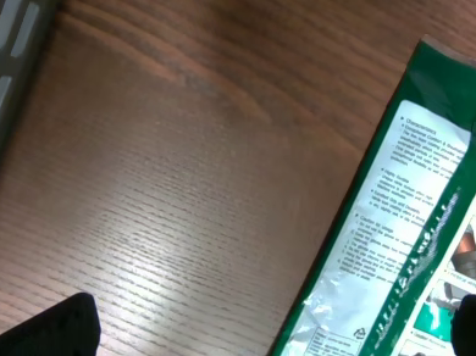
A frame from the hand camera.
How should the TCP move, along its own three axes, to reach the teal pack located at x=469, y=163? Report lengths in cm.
Right by 12.7 centimetres, then down by 3.3 centimetres, then forward by 16.3 centimetres.
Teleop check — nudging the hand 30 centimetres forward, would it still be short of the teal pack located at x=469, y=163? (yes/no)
No.
